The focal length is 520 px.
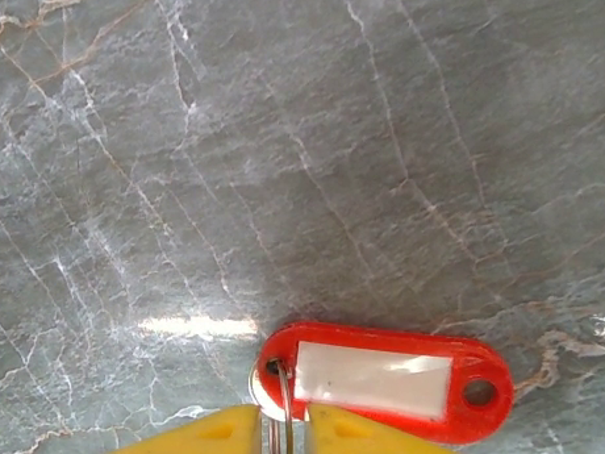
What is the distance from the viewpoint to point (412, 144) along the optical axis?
9.1 cm

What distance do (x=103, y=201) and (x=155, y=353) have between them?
0.117ft

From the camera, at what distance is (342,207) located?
9.7 cm

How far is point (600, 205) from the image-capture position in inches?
3.44

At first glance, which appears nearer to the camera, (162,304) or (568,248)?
(568,248)

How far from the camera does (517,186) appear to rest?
8.9 cm

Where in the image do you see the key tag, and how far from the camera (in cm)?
(383,378), 10.0 cm

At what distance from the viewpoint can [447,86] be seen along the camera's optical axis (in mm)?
87

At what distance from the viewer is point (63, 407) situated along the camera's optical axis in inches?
4.90

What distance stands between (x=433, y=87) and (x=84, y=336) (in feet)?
0.303

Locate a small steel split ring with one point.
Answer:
[276, 450]

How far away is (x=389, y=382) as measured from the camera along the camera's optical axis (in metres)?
0.100

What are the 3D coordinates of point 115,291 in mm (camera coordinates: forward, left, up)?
(112, 42, -14)

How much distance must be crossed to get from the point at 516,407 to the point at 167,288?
7.4 centimetres

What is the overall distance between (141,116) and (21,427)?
3.52 inches

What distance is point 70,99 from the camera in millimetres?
102

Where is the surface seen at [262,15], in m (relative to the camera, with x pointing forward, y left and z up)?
(0.090, 0.007, 0.037)
